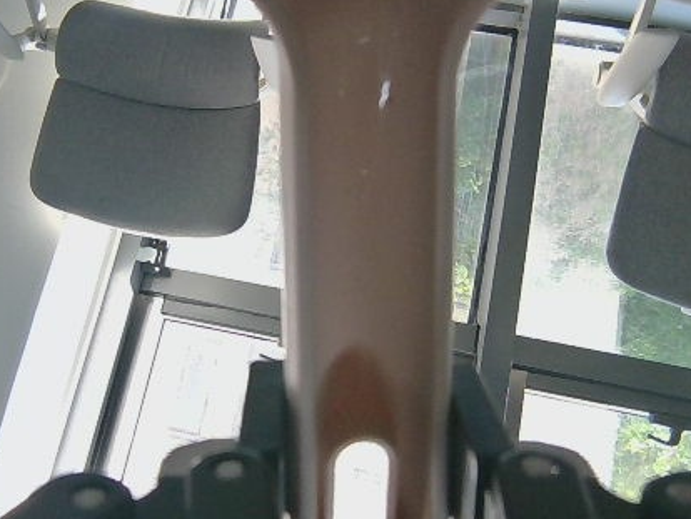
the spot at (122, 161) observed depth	1.34m
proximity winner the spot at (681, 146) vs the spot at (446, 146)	The spot at (446, 146)
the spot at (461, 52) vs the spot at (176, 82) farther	The spot at (176, 82)
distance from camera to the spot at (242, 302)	1.68m
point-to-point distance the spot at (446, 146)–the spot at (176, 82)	1.26m
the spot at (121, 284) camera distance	1.64m
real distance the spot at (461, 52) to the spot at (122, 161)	1.28m
